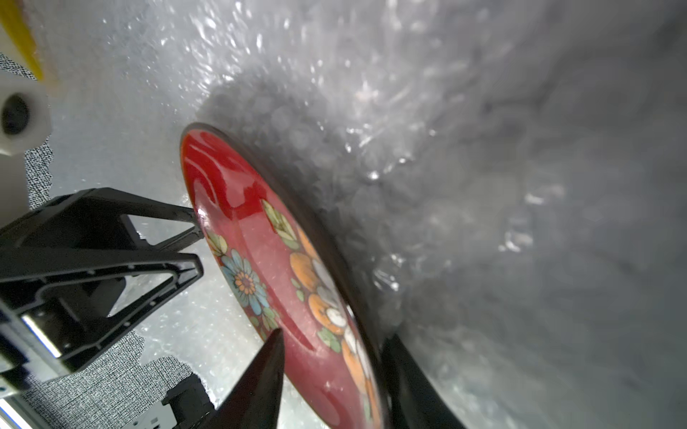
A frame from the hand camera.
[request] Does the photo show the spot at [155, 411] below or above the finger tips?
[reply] Below
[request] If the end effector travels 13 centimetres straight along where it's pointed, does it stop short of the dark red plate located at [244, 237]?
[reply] Nope
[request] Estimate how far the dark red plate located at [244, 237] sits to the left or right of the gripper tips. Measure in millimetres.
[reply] 53 millimetres left
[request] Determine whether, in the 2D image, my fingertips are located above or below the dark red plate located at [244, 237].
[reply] Below
